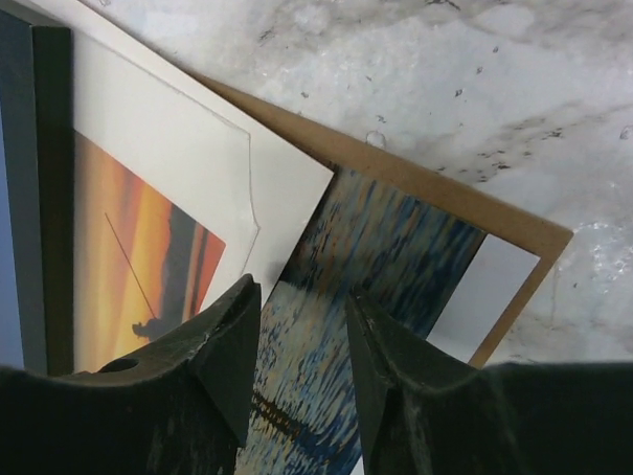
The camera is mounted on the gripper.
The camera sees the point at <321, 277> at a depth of 15.5 cm.
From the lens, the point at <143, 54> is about 14.9 cm away.
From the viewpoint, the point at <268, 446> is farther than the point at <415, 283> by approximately 6.3 cm.
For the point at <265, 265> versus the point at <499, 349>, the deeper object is the point at <265, 265>.
